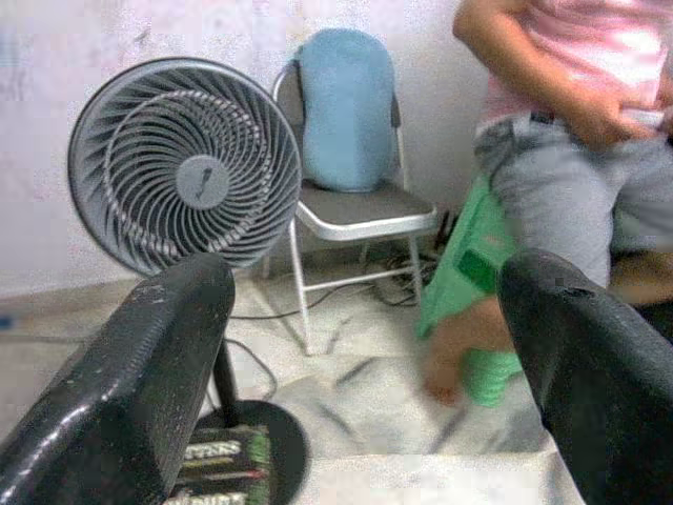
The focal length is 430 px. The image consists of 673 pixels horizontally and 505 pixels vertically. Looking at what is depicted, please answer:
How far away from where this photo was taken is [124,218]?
1.667 feet

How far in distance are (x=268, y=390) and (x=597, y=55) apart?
39.25 inches

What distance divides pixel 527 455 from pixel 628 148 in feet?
2.267

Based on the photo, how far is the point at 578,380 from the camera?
0.232ft

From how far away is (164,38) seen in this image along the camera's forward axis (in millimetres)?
1060

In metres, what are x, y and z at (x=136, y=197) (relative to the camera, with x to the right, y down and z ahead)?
(-0.242, -0.069, 0.508)

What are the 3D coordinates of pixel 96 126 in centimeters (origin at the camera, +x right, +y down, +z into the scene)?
(-26.3, -13.9, 46.0)

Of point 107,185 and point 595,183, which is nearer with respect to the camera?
point 107,185

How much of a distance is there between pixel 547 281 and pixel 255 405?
1.001 meters

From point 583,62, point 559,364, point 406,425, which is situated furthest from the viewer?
point 406,425

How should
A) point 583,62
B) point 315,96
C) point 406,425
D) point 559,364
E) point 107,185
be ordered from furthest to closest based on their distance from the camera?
point 315,96 > point 406,425 > point 583,62 > point 107,185 > point 559,364

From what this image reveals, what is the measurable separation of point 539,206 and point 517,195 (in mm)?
53

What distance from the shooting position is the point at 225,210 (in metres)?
0.558

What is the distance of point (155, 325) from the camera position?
6.5 cm

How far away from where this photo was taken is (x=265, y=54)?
3.879 ft

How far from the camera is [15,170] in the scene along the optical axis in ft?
3.463

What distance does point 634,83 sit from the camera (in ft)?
2.623

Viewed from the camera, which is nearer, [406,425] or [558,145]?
[558,145]

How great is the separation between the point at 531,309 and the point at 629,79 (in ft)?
3.072

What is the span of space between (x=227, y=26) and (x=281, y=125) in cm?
73.3

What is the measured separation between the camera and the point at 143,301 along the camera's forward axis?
0.072 meters

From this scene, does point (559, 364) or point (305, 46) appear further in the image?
point (305, 46)

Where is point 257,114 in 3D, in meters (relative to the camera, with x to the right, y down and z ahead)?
(-0.104, -0.178, 0.541)
